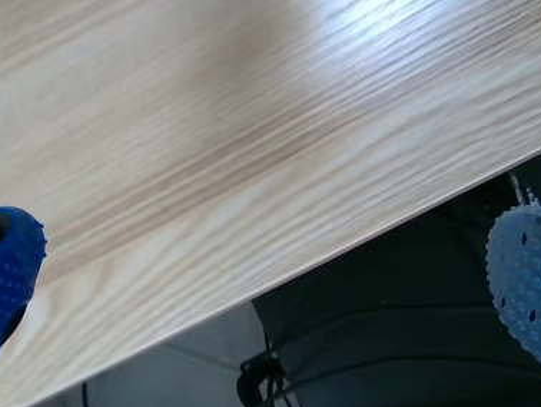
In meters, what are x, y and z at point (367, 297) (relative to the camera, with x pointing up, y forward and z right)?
(-0.067, 0.406, 0.068)

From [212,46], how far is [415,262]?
0.252 meters

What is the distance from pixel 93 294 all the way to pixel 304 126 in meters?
0.096

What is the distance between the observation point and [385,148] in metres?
0.196

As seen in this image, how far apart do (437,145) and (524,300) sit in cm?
10.1

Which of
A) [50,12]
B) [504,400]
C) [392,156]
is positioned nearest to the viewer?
[392,156]

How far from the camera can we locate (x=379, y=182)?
195 mm

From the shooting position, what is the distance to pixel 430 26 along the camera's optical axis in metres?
0.202

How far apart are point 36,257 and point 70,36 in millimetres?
139

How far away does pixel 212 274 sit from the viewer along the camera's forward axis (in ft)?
0.640

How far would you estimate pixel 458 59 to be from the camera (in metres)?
0.199

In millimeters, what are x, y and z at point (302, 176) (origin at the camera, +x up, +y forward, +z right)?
(9, 198, 11)

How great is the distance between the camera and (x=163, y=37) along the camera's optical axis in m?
0.213

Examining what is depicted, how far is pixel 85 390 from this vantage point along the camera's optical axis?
2.942 feet

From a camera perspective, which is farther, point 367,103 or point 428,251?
point 428,251

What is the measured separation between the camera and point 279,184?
0.198m

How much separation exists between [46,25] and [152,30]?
45 millimetres

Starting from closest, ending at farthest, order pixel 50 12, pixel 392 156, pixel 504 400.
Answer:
pixel 392 156
pixel 50 12
pixel 504 400

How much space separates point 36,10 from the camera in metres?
0.221

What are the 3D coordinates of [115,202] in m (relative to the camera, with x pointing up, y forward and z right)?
(0.000, 0.204, -0.057)

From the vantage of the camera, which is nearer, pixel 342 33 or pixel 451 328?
pixel 342 33

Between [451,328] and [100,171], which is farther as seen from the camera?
[451,328]

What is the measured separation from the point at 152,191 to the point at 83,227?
0.029 m
